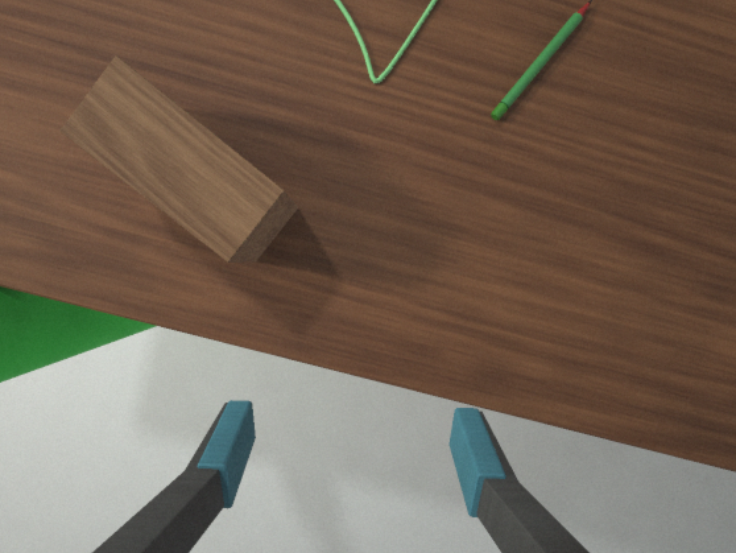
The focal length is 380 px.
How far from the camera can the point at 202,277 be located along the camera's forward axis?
0.282 meters

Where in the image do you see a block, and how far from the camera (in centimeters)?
(178, 165), 20.9 centimeters

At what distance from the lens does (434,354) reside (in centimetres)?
29.7

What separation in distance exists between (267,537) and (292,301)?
109.7 centimetres

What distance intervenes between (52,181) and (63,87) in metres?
0.067

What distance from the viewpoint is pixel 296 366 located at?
105.1cm

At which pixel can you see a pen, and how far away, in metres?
(538, 62), 0.285 metres

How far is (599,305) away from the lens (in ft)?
0.999

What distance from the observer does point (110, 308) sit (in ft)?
0.910

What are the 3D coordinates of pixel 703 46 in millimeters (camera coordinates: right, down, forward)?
(250, -171, 302)

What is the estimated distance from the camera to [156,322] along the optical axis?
280mm

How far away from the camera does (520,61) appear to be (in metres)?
0.292

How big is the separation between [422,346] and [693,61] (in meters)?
0.294

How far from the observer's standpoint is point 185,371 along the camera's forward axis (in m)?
1.029

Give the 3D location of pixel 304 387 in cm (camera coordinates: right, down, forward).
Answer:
(-18.2, 31.3, 105.5)

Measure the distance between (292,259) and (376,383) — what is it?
2.784 ft
